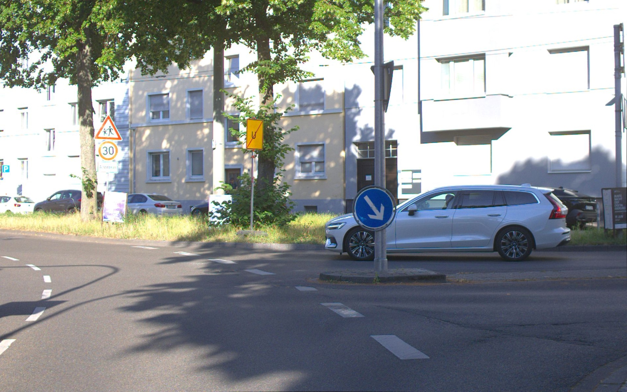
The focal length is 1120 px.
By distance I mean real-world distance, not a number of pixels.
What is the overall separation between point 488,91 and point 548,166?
3.83 metres

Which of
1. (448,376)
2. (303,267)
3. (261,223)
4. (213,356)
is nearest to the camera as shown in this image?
(448,376)

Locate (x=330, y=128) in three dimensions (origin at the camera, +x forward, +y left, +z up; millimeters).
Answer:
(49928, -877, 2823)

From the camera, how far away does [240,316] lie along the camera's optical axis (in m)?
12.8

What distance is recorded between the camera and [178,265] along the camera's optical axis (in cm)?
2124

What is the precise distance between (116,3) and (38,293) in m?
17.4

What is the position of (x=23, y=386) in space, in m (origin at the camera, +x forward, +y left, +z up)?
(8.48, 2.18, -1.47)

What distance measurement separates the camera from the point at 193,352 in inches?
392

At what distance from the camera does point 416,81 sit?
46616 mm

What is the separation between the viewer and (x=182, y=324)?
1205cm

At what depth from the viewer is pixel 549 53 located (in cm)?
4244

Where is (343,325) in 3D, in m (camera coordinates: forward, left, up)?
(11.74, -0.33, -1.40)

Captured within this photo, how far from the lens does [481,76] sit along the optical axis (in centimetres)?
4392

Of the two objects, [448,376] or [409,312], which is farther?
[409,312]

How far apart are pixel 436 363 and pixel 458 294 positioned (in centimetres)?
590

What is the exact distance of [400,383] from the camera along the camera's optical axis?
8349mm

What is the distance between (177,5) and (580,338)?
2149cm

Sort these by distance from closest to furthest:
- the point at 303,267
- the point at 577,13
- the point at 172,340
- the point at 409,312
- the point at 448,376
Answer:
the point at 448,376, the point at 172,340, the point at 409,312, the point at 303,267, the point at 577,13

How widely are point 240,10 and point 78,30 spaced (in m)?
10.9

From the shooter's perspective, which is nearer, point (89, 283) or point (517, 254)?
point (89, 283)

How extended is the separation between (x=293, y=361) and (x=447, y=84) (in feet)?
119

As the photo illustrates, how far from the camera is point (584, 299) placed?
14.1 metres

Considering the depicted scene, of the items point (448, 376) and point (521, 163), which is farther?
point (521, 163)
